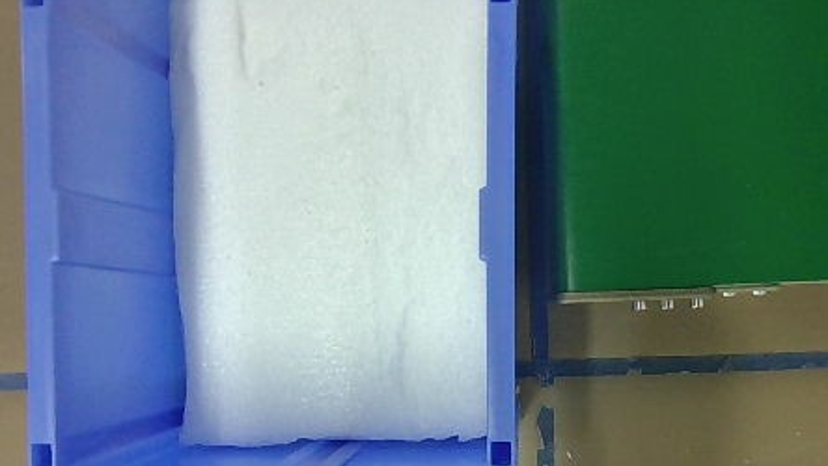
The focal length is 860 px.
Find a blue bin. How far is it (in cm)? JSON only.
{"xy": [109, 463], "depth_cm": 39.7}
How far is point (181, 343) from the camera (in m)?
0.469
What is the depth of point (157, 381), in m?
0.445
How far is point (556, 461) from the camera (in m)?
0.496
